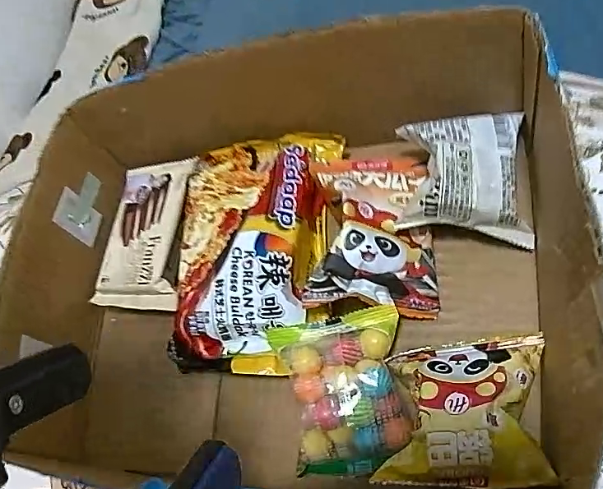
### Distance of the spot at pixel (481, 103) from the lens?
The depth is 31.3 cm.

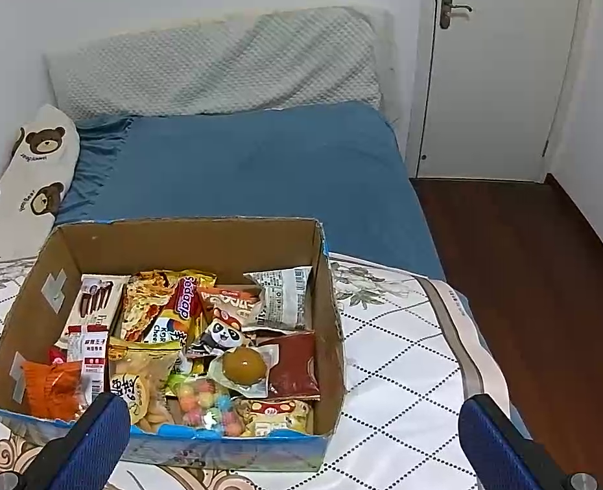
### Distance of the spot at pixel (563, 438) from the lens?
The depth is 105.4 cm.

